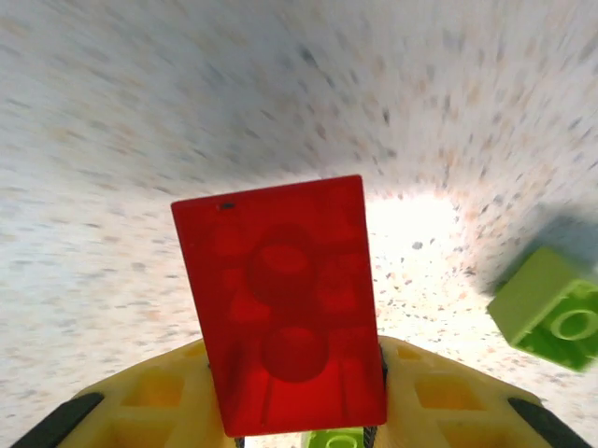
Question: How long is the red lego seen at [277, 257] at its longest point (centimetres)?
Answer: I'd say 4.4 centimetres.

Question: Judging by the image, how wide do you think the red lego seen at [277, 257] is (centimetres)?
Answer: Somewhere near 3.0 centimetres.

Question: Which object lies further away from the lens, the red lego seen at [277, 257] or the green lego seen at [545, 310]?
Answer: The green lego sits farther back.

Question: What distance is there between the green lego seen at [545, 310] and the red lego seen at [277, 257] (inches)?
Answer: The distance is about 3.9 inches.

